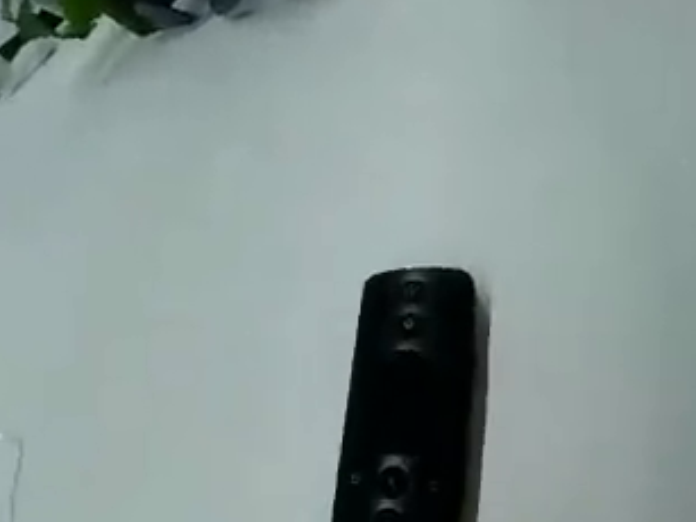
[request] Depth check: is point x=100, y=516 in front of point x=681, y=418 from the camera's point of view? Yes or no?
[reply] No.
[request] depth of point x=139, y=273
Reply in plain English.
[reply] Measured from the camera, point x=139, y=273 is 9.0in away.
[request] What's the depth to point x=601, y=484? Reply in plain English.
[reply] The distance between the lens and point x=601, y=484 is 4.4in.
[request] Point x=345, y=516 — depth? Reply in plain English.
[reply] Point x=345, y=516 sits 4.7in from the camera.
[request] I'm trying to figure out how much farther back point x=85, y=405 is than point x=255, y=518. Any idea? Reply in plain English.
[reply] The camera's distance to point x=85, y=405 is greater than its distance to point x=255, y=518 by 2.3in.
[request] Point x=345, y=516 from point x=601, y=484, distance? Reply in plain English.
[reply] distance from point x=345, y=516 to point x=601, y=484 is roughly 3.0in
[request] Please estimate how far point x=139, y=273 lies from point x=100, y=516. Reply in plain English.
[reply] The straight-line distance between point x=139, y=273 and point x=100, y=516 is 4.7in.
